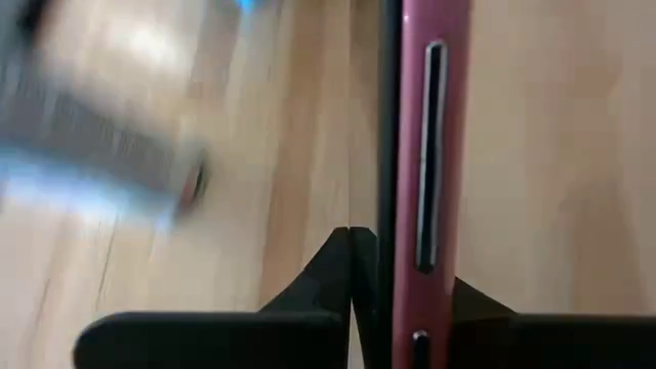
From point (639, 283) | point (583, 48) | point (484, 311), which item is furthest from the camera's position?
point (583, 48)

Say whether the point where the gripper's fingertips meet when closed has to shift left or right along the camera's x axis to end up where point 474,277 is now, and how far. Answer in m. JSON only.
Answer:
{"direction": "right", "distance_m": 0.074}

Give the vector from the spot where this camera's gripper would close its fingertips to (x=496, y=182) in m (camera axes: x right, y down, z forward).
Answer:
(0.092, -0.022, 0.094)

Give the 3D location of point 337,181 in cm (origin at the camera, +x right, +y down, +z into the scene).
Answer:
(0.5, -0.4, 24.1)

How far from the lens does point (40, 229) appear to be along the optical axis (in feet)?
1.11

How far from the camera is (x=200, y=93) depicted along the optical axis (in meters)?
0.32

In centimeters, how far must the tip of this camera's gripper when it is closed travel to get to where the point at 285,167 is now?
16.1

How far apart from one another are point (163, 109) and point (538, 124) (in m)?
0.32

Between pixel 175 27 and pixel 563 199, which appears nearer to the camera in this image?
pixel 563 199

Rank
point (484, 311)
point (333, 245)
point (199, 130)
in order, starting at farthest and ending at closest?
point (199, 130)
point (333, 245)
point (484, 311)

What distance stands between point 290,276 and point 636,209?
0.676ft

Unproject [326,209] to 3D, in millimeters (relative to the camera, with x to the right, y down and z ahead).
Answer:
(-3, 16, 238)

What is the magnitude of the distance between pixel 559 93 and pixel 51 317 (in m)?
0.44

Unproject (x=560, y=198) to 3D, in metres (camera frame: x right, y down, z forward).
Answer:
(0.133, 0.006, 0.190)

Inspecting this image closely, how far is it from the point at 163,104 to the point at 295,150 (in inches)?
6.60

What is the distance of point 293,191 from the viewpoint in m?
0.25

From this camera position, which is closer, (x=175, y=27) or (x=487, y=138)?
(x=487, y=138)

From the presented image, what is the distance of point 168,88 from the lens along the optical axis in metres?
0.34

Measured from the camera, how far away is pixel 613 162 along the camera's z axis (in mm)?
186

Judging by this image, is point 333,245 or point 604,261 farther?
point 604,261

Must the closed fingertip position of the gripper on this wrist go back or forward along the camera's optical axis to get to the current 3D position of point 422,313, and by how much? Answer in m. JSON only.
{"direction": "back", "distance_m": 0.054}

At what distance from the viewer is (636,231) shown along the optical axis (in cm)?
17.3

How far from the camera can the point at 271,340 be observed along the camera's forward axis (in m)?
0.04

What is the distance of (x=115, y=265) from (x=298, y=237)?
17.9cm

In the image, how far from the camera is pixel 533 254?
0.19 meters

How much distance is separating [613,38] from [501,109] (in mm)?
78

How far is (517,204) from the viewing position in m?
0.20
